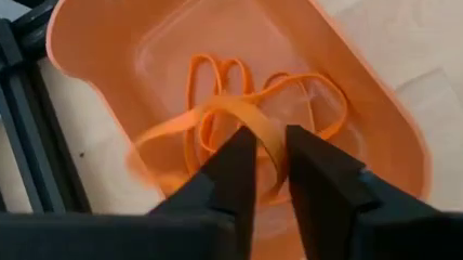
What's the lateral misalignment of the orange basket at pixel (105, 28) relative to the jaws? That's 7.6 cm to the left.
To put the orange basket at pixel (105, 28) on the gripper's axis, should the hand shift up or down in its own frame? You'd move up.
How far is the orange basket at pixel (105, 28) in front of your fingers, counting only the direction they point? That'd be 7.5 cm.
